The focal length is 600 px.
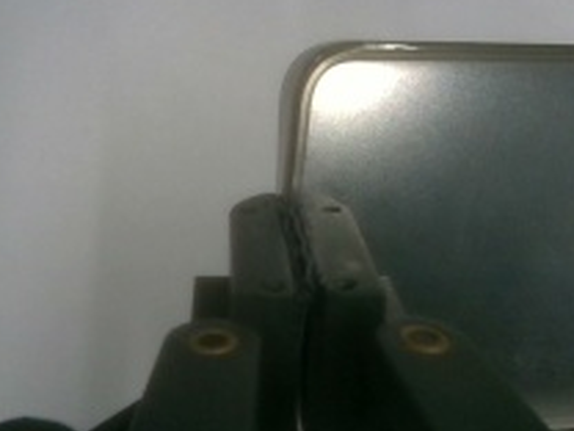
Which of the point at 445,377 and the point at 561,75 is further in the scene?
the point at 561,75

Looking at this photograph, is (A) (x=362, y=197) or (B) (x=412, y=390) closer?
(B) (x=412, y=390)

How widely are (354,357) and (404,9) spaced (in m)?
0.195

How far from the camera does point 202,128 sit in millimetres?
193

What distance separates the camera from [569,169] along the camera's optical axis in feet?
0.327

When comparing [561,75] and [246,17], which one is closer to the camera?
[561,75]

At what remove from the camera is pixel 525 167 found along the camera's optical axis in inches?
3.88

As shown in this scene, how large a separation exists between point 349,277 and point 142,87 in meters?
0.139

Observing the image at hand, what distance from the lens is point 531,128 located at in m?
0.096

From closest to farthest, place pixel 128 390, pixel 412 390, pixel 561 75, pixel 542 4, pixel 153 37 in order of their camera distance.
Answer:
pixel 412 390
pixel 561 75
pixel 128 390
pixel 153 37
pixel 542 4

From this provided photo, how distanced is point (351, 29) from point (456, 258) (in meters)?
0.145

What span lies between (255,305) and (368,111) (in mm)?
38

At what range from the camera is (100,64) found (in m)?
0.190

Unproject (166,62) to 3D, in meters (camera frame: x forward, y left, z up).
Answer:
(0.198, 0.040, 0.051)

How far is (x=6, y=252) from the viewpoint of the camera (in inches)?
6.36

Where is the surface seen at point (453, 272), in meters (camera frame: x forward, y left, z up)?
(0.104, -0.028, -0.009)

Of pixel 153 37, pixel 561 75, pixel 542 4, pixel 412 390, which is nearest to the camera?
pixel 412 390

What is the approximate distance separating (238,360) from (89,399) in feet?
0.358

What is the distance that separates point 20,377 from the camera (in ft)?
0.499

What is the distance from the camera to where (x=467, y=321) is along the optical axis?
108mm

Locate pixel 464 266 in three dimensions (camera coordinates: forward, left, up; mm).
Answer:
(104, -30, -9)

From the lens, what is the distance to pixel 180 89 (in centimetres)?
19.6
